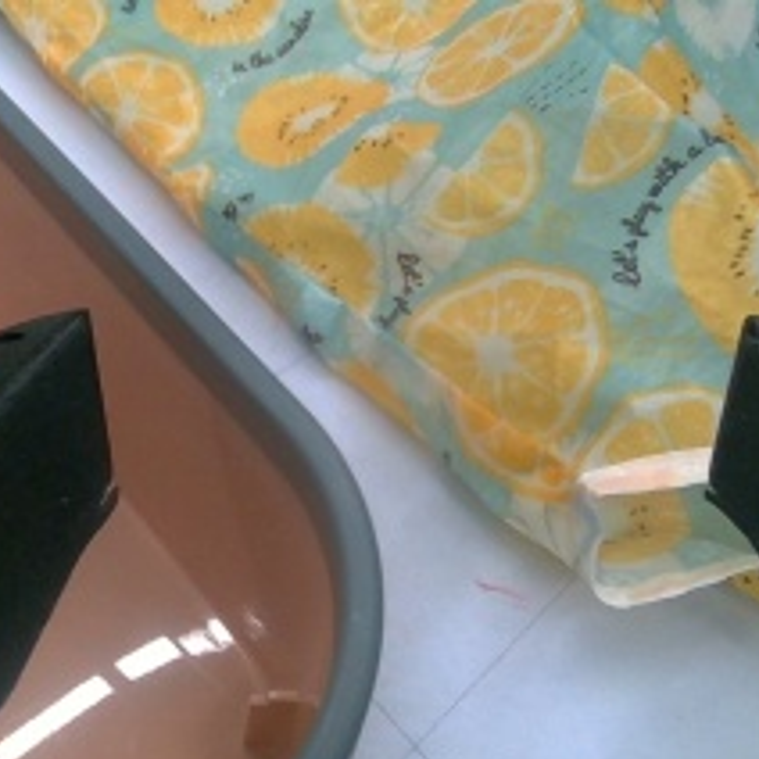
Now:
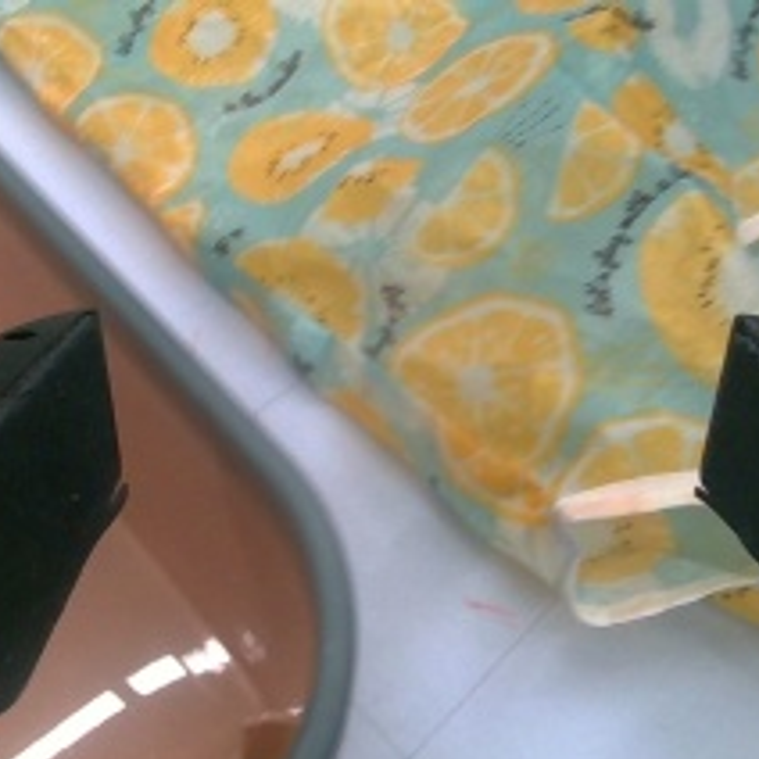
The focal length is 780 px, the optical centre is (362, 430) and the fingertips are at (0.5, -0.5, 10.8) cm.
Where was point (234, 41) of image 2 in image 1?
[243, 0]
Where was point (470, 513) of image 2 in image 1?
[484, 490]
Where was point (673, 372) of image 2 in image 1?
[704, 344]
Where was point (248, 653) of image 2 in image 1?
[251, 631]
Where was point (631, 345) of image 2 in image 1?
[660, 316]
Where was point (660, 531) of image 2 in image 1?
[675, 516]
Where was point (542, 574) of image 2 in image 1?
[560, 553]
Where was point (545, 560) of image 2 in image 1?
[564, 538]
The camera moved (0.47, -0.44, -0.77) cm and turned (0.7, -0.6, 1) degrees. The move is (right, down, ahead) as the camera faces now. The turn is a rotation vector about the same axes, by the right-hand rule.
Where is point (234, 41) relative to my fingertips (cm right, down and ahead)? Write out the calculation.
Match in image 1: (243, 0)
Lens distortion: small
Corrected for the turn = (243, 0) rotated by (-0.7, 0.6, -1) degrees = (245, 15)
Shift in y = 15 − 41 = -26 px
Pixels from centre = 15 − 430 = -415 px
Depth = (focal length × move down − pixels from centre × move ahead) ÷ shift = (780 × (-0.44) − (-415) × (-0.77)) ÷ (-26) = (-343.2 − 319.55) ÷ (-26) = -662.75 ÷ (-26) = 25.5 cm
Right of the camera = (x − centre x) × depth ÷ focal length = (234 − 362) × 25.5 ÷ 780 = -4.2 cm
Down from the camera = (y − centre y) × depth ÷ focal length = (41 − 430) × 25.5 ÷ 780 = -12.7 cm
From the fingertips = (right, down, depth) − fingertips = (-4.2, -12.7, 25.5) − (0.5, -0.5, 10.8) = (-4.7, -12.2, 14.7) cm
Between the fingers? no
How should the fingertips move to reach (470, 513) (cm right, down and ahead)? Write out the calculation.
Match in image 1: (484, 490)
Lens distortion: small
Corrected for the turn = (484, 490) rotated by (-0.7, 0.6, -1) degrees = (494, 497)
Shift in x = 494 − 470 = 24 px
Pixels from centre = 494 − 362 = 132 px
Depth = (focal length × move right − pixels from centre × move ahead) ÷ shift = (780 × 0.47 − 132 × (-0.77)) ÷ 24 = (366.6 − (-101.64)) ÷ 24 = 468.24 ÷ 24 = 19.5 cm
Right of the camera = (x − centre x) × depth ÷ focal length = (470 − 362) × 19.5 ÷ 780 = 2.7 cm
Down from the camera = (y − centre y) × depth ÷ focal length = (513 − 430) × 19.5 ÷ 780 = 2.1 cm
From the fingertips = (right, down, depth) − fingertips = (2.7, 2.1, 19.5) − (0.5, -0.5, 10.8) = (2.2, 2.6, 8.7) cm
Between the fingers? no
